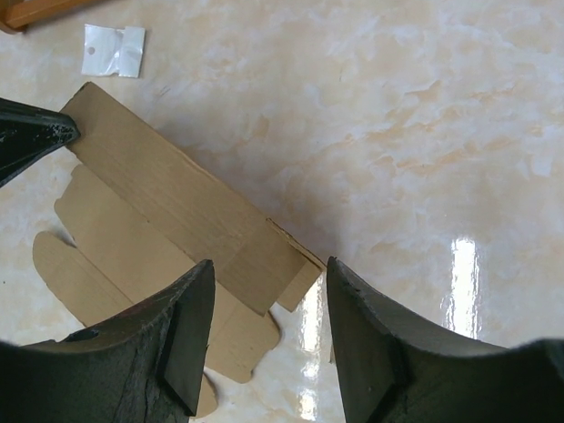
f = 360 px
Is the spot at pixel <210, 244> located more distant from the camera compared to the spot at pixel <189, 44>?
no
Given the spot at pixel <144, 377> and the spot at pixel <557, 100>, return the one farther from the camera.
That would be the spot at pixel <557, 100>.
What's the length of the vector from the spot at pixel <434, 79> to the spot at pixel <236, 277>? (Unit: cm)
Estimated: 22.2 cm.
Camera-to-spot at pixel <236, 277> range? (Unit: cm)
The depth is 21.4 cm.
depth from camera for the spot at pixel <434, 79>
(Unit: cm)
About 28.7 cm.
